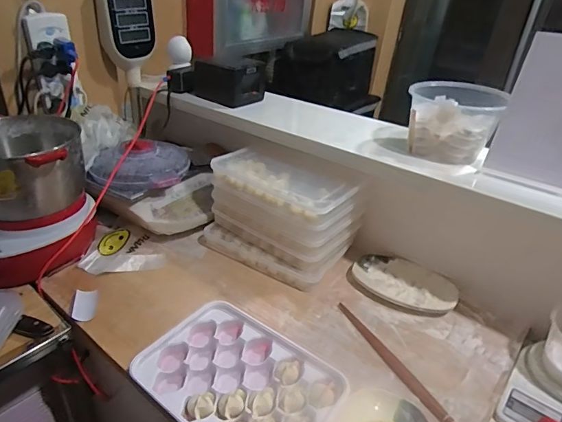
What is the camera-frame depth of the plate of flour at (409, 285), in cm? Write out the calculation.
Edges: (351, 266), (456, 305)
Actual span across the line of sight ≈ 23.3 cm
Span in pixels = √((456 − 351)² + (305 − 266)²) = 112 px
Focal length ≈ 410 px
Depth = focal length × actual span ÷ span in pixels = 410 × 23.3 ÷ 112 = 85.3 cm
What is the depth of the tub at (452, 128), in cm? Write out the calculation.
Edges: (410, 110), (505, 110)
Actual span across the line of sight ≈ 17.7 cm
Span in pixels = 505 − 410 = 95 px
Depth = focal length × actual span ÷ span in pixels = 410 × 17.7 ÷ 95 = 76.4 cm
